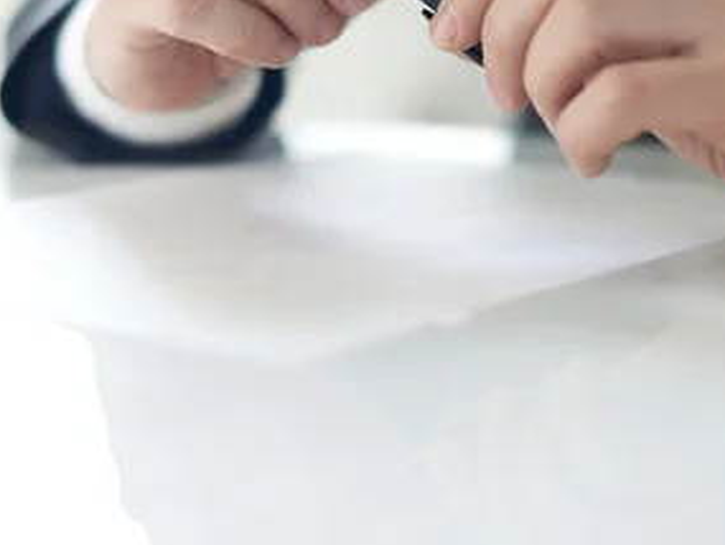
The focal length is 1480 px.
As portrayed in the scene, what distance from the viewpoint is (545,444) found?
305mm

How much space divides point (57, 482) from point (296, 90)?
1.12 meters

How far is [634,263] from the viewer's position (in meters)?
0.47

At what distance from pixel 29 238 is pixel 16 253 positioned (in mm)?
26

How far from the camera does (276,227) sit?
525mm

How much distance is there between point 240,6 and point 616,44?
183mm

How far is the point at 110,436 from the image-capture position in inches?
12.1

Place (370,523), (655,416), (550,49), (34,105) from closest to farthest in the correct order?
(370,523) < (655,416) < (550,49) < (34,105)

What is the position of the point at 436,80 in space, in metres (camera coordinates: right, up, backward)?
(0.07, 0.17, -1.32)

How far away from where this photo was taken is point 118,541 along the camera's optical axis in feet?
0.84

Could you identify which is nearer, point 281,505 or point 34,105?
point 281,505

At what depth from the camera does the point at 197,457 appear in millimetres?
296

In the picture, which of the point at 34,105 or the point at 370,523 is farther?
the point at 34,105

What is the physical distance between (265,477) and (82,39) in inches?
17.3

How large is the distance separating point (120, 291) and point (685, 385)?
0.17 metres

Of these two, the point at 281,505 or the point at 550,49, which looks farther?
the point at 550,49

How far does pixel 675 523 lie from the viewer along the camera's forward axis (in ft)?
0.88

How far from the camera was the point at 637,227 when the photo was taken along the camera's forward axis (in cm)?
53

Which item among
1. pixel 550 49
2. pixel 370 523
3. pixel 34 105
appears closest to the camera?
pixel 370 523

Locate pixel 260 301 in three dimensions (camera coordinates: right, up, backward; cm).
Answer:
(-3, -1, -42)

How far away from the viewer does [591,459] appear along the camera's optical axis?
11.7 inches

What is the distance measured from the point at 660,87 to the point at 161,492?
9.1 inches

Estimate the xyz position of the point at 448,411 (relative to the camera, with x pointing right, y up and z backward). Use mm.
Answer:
(19, -30, -325)
